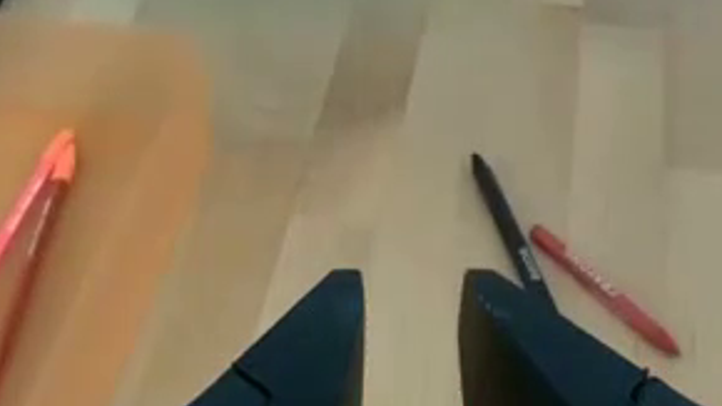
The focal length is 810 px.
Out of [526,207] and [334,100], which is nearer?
[526,207]

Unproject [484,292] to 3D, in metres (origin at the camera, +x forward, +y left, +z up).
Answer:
(0.096, -0.014, -0.010)

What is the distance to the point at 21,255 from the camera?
1.391 feet

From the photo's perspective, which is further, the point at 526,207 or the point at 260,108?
the point at 260,108

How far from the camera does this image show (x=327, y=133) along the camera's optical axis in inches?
17.89

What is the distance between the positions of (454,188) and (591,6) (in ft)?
0.522

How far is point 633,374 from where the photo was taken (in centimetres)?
7.5

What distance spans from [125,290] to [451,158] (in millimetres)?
184

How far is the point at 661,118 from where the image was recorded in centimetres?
44.0

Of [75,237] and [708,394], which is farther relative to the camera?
[75,237]

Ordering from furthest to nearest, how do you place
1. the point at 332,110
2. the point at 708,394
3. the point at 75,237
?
the point at 332,110
the point at 75,237
the point at 708,394

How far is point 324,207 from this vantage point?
426 millimetres

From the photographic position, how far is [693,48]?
18.38 inches

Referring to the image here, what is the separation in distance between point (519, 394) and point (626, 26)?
444mm

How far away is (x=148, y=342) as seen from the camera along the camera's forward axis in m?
0.392

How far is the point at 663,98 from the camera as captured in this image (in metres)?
0.448

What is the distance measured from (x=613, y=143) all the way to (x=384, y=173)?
12.4 centimetres

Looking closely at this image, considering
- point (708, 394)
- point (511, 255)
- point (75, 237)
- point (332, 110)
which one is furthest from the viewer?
point (332, 110)

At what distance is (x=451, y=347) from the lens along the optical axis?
0.378m

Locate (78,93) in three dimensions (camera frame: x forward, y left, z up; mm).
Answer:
(466, 166, 64)

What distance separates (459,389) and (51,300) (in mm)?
209

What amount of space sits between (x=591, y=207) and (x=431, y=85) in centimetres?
11.7

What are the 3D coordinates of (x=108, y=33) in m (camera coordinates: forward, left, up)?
(0.421, 0.134, 0.090)
